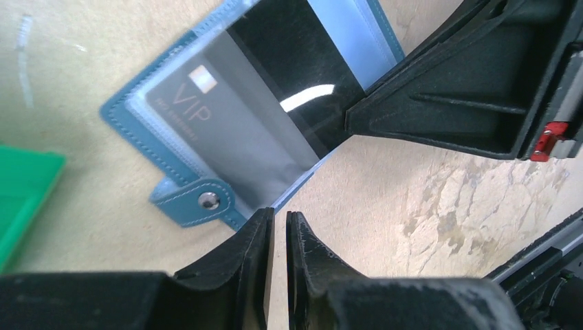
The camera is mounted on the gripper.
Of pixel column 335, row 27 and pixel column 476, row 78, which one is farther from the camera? Pixel column 335, row 27.
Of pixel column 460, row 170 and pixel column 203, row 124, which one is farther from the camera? Pixel column 460, row 170.
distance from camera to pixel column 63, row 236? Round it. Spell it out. Fourteen centimetres.
